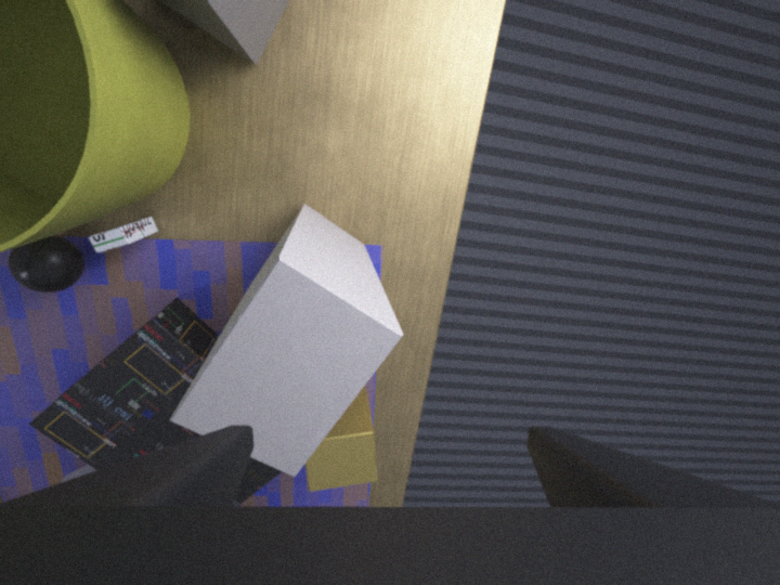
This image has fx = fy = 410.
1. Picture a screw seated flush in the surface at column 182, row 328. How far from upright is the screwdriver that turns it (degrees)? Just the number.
90
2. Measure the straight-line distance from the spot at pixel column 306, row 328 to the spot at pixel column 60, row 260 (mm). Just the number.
237
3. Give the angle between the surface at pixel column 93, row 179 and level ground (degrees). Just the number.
89
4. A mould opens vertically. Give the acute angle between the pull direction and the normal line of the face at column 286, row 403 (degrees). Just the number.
0
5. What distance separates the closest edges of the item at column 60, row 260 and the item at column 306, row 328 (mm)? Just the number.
118
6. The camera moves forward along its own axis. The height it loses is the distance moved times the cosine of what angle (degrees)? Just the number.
20
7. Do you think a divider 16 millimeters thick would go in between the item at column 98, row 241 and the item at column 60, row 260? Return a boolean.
true
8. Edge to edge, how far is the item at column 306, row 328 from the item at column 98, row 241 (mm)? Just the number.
80
